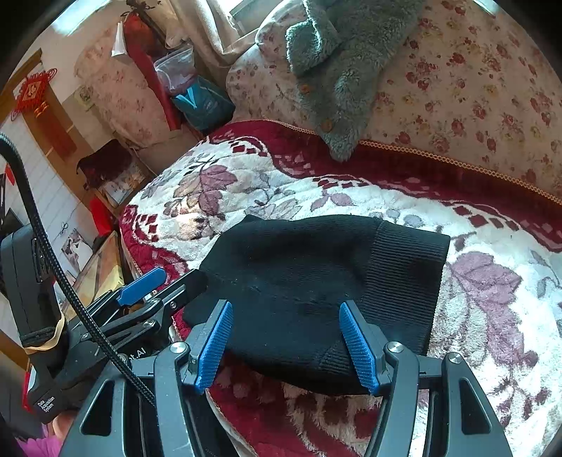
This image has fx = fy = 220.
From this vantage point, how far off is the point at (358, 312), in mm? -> The camera is 102 millimetres from the point at (358, 312).
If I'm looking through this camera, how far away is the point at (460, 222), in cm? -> Around 21.1 centimetres.
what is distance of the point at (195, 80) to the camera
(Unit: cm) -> Around 65.8 centimetres.
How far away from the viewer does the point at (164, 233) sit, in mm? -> Depth: 406 millimetres.
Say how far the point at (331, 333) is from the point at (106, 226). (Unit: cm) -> Somewhere around 158.1 centimetres.
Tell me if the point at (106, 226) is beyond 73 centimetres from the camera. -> Yes.
